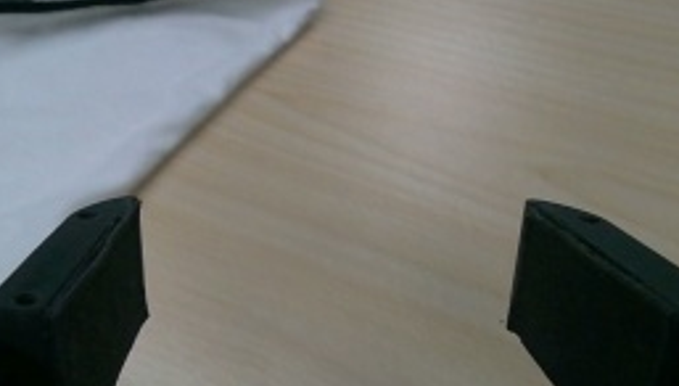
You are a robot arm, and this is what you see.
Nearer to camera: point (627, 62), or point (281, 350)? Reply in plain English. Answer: It looks like point (281, 350) is nearer.
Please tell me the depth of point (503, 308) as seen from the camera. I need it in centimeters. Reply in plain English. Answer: About 15.2 cm from the camera.
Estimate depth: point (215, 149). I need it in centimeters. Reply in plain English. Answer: Around 18.3 cm.
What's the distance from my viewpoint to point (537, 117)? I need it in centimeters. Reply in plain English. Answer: Around 20.6 cm.
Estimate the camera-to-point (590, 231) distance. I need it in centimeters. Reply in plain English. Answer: It's about 8.7 cm away.
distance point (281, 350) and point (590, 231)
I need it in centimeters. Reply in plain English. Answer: The distance is about 7.8 cm.
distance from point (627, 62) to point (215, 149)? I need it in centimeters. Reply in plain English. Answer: 16.2 cm or so.
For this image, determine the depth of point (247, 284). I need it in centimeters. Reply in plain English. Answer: Point (247, 284) sits about 15.0 cm away.
